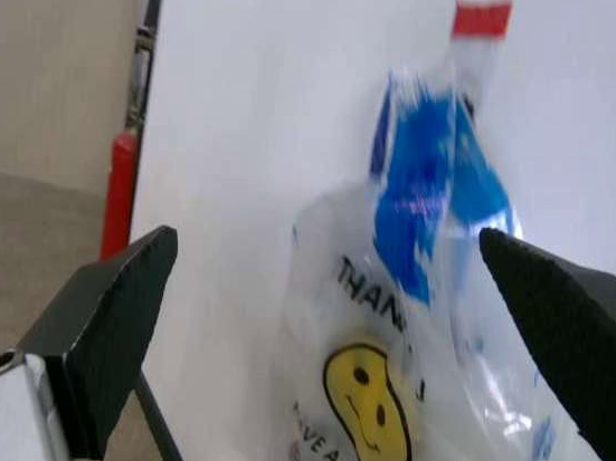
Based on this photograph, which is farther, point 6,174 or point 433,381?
point 6,174

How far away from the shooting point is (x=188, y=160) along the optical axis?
0.737 m

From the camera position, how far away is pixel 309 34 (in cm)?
50.1

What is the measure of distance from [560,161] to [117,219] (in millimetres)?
1023

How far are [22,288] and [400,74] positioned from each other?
1.195 metres

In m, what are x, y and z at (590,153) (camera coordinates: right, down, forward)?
(0.214, -0.044, 0.283)

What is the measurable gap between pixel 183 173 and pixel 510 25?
615 mm

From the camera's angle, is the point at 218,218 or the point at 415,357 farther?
the point at 218,218

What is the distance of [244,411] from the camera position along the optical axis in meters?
0.570

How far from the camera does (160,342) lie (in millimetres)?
803

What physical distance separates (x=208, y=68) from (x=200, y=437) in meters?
0.526

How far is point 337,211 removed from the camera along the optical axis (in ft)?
1.372

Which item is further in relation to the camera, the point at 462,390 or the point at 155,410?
the point at 155,410

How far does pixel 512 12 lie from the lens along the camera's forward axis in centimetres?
32.4

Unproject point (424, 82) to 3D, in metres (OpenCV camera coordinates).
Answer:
(0.119, -0.115, 0.379)

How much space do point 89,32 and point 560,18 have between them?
1.990 metres

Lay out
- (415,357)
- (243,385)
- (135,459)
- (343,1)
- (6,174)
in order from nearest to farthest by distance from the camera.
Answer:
(415,357) → (343,1) → (243,385) → (135,459) → (6,174)

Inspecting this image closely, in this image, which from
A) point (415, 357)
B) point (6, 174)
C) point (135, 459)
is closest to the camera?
point (415, 357)

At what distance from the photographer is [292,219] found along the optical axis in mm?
510

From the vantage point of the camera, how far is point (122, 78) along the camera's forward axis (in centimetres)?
182.4

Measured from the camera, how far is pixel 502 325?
29.4 cm

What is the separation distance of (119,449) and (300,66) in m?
0.691

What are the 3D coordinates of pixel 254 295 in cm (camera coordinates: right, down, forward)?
(-8.5, 7.6, 56.3)
